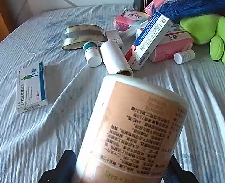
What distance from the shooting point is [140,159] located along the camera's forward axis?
0.078 meters

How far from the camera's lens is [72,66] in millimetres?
423

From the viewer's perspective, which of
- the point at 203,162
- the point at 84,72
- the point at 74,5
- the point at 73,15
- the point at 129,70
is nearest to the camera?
the point at 203,162

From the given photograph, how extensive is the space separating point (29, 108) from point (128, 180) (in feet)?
1.065

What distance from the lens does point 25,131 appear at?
32.0 centimetres

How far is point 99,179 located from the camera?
80mm

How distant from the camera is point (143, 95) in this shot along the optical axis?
79mm

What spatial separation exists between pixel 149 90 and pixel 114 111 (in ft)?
0.061

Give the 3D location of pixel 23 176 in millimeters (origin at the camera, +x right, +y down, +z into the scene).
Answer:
(-158, 146, 268)

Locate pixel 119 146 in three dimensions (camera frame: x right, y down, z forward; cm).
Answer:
(0.3, 2.5, 7.9)

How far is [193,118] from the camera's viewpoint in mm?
320

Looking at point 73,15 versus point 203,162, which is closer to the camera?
point 203,162

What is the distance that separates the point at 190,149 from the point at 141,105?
10.02 inches

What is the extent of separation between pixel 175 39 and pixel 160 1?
0.404 ft

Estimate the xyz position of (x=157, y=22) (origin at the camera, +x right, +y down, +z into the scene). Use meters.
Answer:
(0.091, -0.143, 0.352)

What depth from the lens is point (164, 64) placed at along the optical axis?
412mm

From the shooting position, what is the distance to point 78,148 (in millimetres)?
300

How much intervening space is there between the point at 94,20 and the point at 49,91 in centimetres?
29.3

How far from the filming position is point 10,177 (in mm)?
266

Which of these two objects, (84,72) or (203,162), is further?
(84,72)

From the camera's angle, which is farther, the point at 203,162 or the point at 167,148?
the point at 203,162

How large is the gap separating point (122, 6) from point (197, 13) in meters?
0.305

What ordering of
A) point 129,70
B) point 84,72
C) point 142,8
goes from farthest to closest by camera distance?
point 142,8 → point 84,72 → point 129,70
